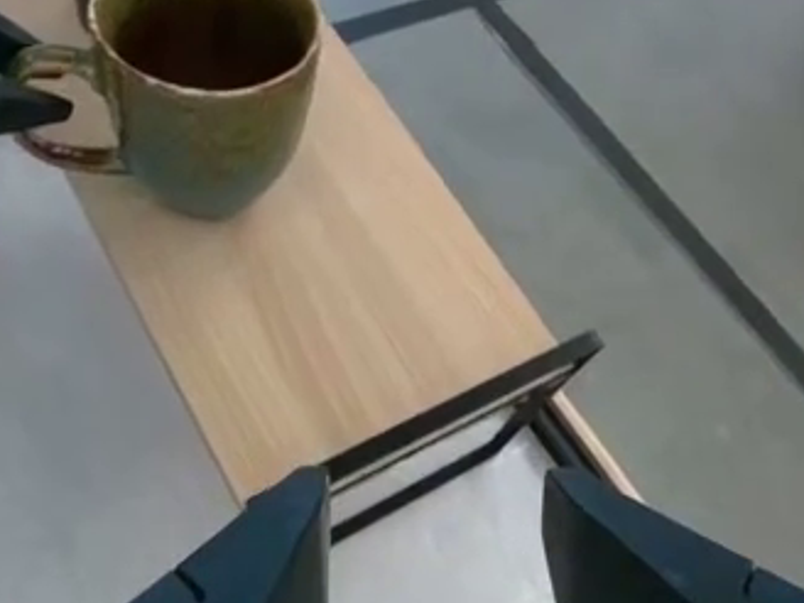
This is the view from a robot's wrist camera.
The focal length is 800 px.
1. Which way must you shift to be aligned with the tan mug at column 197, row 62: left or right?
Hmm, left.
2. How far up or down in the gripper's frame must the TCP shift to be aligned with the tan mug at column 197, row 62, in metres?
Go 0.058 metres up.
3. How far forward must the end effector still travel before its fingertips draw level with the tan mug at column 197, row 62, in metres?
Close to 0.344 metres.
